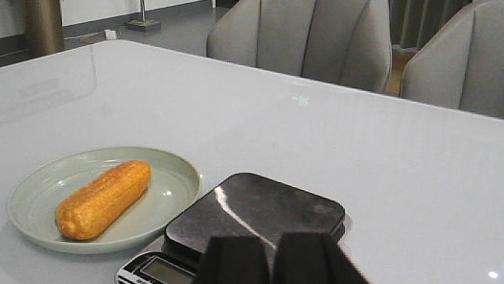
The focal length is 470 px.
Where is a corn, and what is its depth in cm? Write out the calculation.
Location: (93, 207)
Edges: (91, 182), (119, 215)
Size in the image = sqrt((119 - 91)^2 + (215 - 182)^2) = 43 px
Physical size ≈ 4.4 cm
Distance = focal length * physical size / size in the image = 470 * 4.4 / 43 = 48.1 cm
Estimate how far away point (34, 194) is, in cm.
52.2
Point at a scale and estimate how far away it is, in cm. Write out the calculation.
Location: (250, 204)
Edges: (117, 283), (314, 194)
Size in the image = sqrt((314 - 117)^2 + (283 - 194)^2) = 216 px
Physical size ≈ 21.1 cm
Distance = focal length * physical size / size in the image = 470 * 21.1 / 216 = 45.9 cm
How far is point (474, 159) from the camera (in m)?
0.665
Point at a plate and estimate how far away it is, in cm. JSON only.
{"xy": [173, 188], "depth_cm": 55.2}
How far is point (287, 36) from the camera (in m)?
1.265
